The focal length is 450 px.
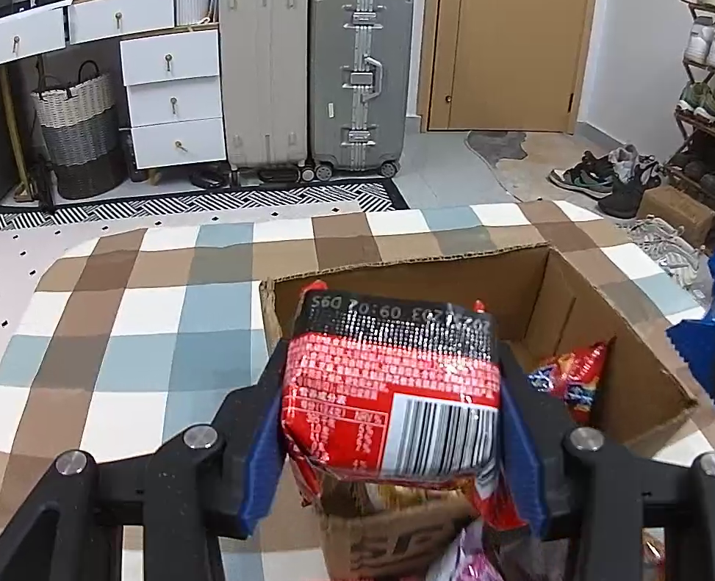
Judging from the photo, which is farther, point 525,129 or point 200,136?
point 525,129

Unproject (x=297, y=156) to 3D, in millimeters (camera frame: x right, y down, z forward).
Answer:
(-290, -623, 2057)

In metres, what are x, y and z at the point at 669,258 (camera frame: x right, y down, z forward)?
(1.233, -0.092, 1.487)

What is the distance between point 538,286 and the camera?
408 millimetres

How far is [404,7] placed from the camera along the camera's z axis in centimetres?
168.9

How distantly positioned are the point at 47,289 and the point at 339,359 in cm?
61.3

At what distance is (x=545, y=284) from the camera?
399 mm

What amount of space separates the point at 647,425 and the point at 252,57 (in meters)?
1.947

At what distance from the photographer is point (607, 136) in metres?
2.656

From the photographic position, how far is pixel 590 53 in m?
2.550

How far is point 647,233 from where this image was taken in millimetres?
1617

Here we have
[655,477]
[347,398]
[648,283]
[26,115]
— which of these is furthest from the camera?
[26,115]

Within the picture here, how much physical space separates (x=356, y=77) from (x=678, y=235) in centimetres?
160.5

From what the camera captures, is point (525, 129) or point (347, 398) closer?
point (347, 398)

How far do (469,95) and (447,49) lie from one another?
13.77 inches

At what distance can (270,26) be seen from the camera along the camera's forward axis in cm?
166.0

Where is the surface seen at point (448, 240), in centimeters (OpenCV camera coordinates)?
(13.2, -7.2, 64.6)

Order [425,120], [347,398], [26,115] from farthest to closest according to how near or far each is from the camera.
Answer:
[425,120] → [26,115] → [347,398]

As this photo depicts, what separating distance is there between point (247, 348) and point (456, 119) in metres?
2.607

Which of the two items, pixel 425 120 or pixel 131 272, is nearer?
pixel 131 272

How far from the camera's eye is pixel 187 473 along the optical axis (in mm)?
70

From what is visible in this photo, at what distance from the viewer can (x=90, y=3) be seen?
141.3 centimetres

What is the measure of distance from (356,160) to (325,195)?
24.8 centimetres
